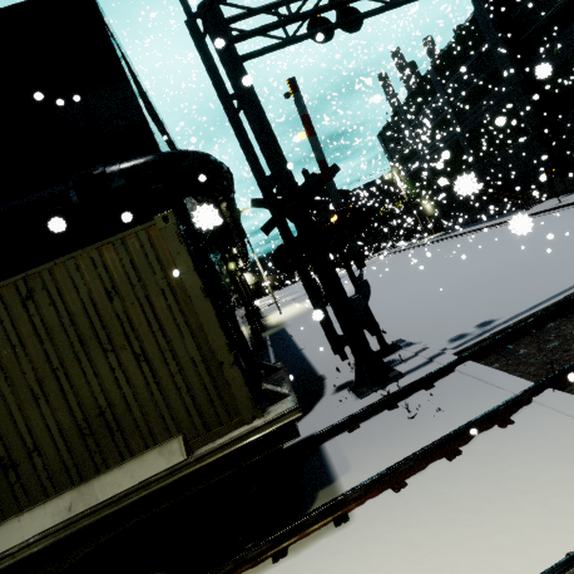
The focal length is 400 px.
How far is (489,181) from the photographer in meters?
34.4

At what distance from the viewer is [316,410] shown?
8.66 m

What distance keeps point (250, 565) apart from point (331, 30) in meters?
10.2

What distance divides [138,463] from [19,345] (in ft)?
6.07

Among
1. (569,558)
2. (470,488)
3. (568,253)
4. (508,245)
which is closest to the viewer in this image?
(569,558)

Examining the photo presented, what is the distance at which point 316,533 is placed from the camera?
15.8 ft

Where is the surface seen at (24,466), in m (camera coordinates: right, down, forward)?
(-2.84, 1.94, 4.72)

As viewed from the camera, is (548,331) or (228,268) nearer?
(548,331)

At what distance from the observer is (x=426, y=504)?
4.37 m

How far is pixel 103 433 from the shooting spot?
4773 mm

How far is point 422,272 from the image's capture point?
23.3 meters

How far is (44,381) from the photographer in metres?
4.73

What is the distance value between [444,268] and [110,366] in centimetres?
1950

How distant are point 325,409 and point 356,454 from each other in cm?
242

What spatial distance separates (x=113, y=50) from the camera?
9184 mm

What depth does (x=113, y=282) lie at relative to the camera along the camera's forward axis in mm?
4763

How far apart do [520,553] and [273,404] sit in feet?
9.32

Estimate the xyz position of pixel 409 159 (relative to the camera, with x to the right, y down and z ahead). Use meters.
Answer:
(14.75, -15.35, 46.35)

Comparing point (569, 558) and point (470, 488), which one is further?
point (470, 488)

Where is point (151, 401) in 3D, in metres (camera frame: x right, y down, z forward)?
(-1.54, 1.30, 4.81)

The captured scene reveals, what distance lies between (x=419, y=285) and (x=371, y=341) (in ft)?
28.6

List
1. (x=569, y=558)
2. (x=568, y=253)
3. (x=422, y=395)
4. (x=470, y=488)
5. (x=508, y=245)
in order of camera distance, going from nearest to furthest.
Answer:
(x=569, y=558), (x=470, y=488), (x=422, y=395), (x=568, y=253), (x=508, y=245)
